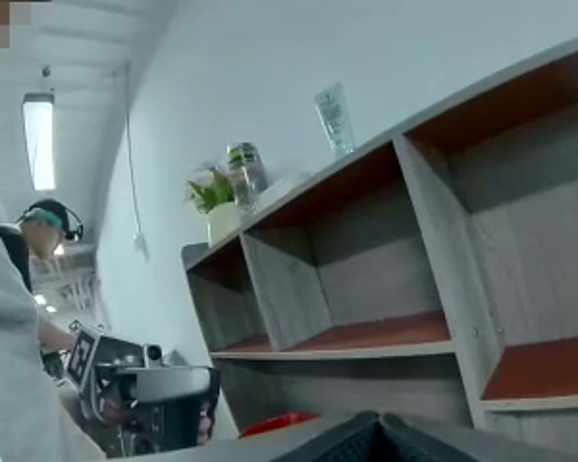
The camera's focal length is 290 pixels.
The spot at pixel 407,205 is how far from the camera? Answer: 15.4 in
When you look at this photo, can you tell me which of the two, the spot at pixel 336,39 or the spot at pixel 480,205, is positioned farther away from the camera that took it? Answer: The spot at pixel 336,39
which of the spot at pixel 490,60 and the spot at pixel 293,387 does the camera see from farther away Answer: The spot at pixel 293,387
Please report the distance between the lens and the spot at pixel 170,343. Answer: 57.0 in
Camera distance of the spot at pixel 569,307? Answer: 8.8 in
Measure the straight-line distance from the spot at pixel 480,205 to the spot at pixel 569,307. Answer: 6.7 in
